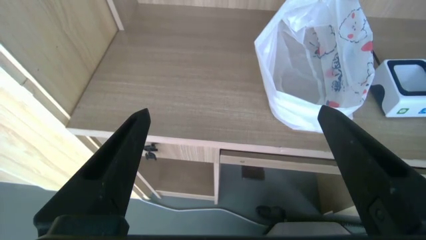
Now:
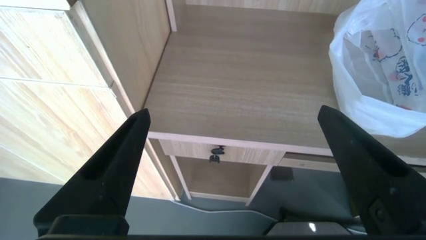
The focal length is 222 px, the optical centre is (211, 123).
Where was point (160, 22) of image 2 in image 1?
[98, 21]
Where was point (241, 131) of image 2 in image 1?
[168, 128]
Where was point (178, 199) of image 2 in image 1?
[147, 198]
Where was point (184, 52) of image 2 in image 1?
[127, 50]
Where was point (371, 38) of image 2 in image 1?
[314, 35]
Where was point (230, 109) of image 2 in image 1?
[162, 106]
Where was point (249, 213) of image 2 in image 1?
[217, 211]
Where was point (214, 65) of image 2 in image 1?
[155, 63]
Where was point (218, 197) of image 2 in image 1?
[186, 196]
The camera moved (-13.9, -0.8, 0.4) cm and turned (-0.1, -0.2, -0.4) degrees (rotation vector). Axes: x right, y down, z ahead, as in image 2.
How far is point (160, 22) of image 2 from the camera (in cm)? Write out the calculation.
Same point in image 1: (98, 21)
Lens distortion: small
With the camera's turn undone = (98, 21) rotated by (0.1, 0.2, 0.4) degrees = (100, 20)
Parallax in x = 100 − 160 = -60 px
Pixels from centre = 100 − 211 = -111 px
Depth = (focal length × move right − pixels from centre × move ahead) ÷ parallax = (222 × (-13.9) − (-111) × 0.4) ÷ (-60) = (-3085.8 − (-44.4)) ÷ (-60) = -3041.4 ÷ (-60) = 50.7 cm
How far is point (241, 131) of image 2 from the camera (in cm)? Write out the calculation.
Same point in image 1: (168, 128)
Lens distortion: small
With the camera's turn undone = (168, 128) rotated by (0.1, 0.2, 0.4) degrees = (169, 127)
Parallax in x = 169 − 241 = -72 px
Pixels from centre = 169 − 211 = -42 px
Depth = (focal length × move right − pixels from centre × move ahead) ÷ parallax = (222 × (-13.9) − (-42) × 0.4) ÷ (-72) = (-3085.8 − (-16.8)) ÷ (-72) = -3069 ÷ (-72) = 42.6 cm
